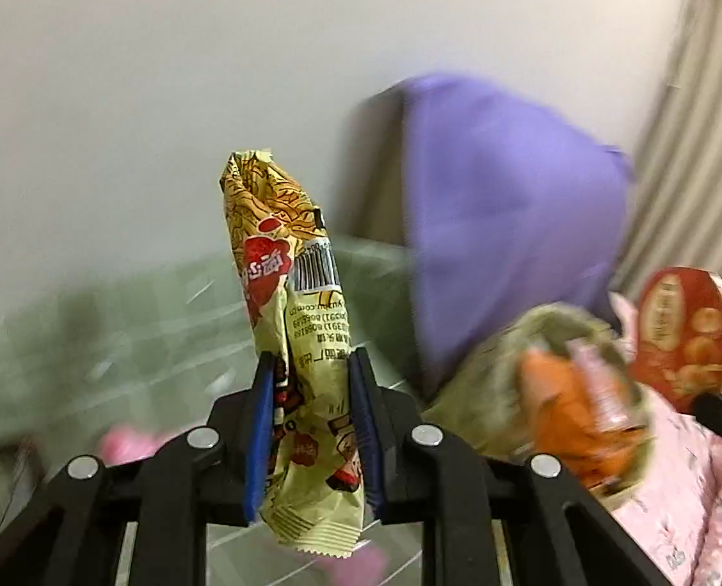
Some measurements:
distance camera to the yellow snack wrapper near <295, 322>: 115 millimetres.
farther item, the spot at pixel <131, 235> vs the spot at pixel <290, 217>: The spot at pixel <131, 235>.
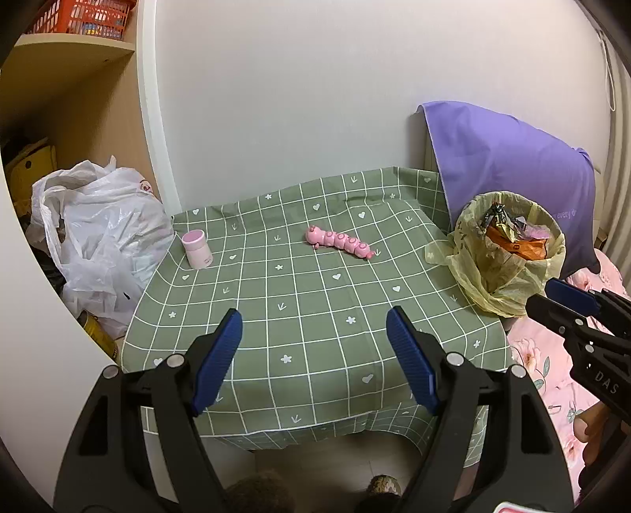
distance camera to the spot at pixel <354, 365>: 294 millimetres.
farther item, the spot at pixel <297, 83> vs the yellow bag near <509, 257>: The spot at pixel <297, 83>.
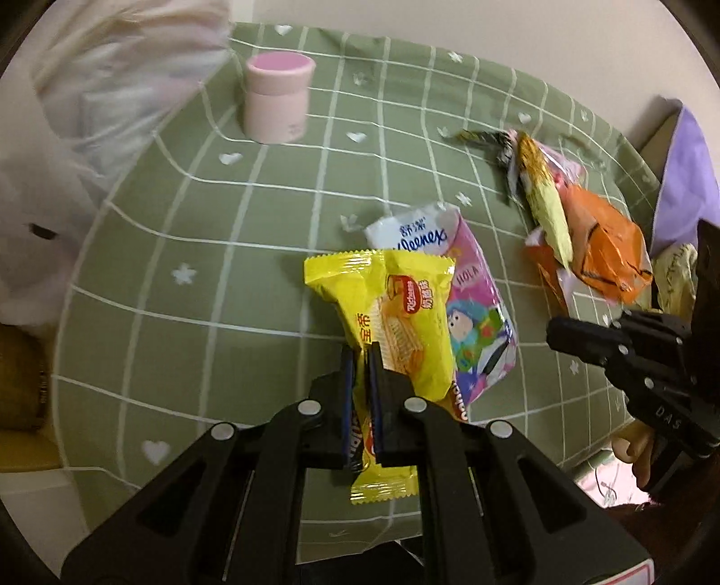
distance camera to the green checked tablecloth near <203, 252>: 141 millimetres.
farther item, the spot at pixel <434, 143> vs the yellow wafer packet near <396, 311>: The spot at pixel <434, 143>.
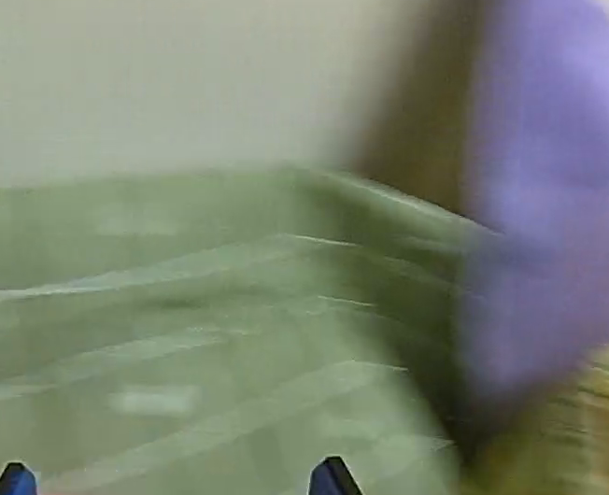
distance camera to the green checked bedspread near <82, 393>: 240 millimetres.
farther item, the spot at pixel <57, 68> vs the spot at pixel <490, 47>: The spot at pixel <490, 47>.
